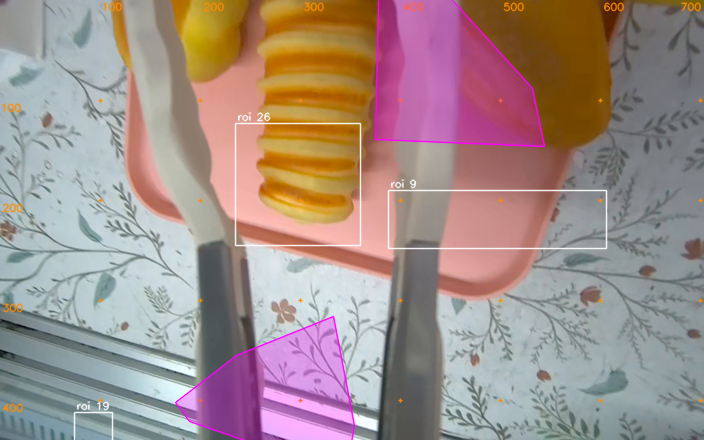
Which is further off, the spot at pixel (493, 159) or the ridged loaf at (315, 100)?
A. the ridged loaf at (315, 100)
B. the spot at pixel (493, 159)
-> B. the spot at pixel (493, 159)
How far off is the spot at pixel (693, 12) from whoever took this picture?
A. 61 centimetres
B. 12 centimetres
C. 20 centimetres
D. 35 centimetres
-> C. 20 centimetres
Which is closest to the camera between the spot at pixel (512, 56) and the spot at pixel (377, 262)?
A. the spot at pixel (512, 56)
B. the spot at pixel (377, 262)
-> A. the spot at pixel (512, 56)
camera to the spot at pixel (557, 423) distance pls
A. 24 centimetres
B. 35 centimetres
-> A. 24 centimetres
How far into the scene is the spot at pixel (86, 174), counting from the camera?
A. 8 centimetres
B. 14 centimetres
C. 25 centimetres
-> C. 25 centimetres
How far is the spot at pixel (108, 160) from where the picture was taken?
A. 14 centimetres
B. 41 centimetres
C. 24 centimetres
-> C. 24 centimetres
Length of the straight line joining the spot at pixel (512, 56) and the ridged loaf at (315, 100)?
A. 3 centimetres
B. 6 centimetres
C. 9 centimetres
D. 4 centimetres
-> C. 9 centimetres
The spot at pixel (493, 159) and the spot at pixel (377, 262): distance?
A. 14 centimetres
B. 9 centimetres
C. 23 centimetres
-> B. 9 centimetres
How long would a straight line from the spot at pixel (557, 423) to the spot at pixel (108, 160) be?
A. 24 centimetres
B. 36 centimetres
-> B. 36 centimetres
